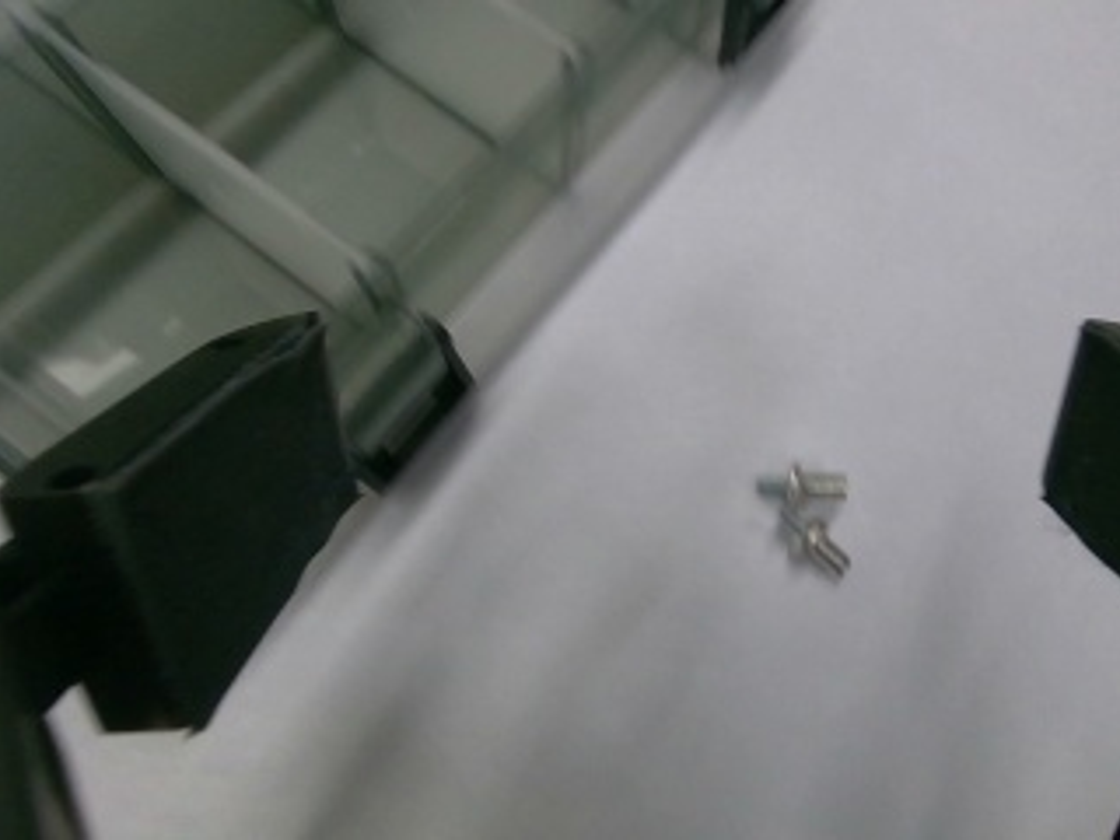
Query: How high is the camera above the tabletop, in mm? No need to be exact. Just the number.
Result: 144
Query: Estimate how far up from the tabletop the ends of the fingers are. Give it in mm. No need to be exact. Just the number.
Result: 43
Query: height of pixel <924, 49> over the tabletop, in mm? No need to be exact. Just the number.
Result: 0
